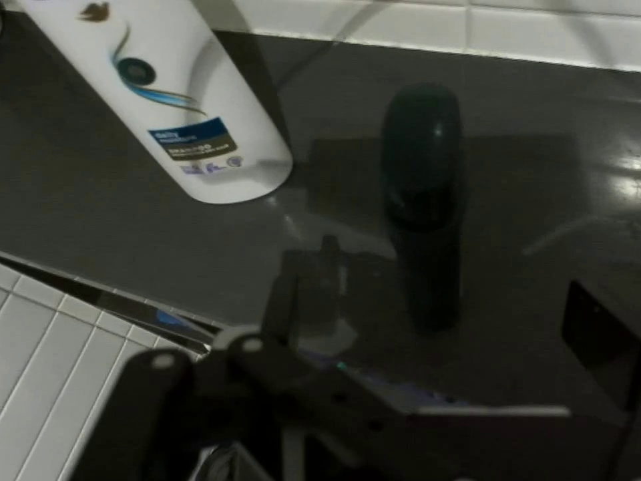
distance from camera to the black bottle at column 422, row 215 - 0.140 m
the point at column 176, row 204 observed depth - 0.331 m
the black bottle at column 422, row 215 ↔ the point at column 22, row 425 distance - 0.715 m
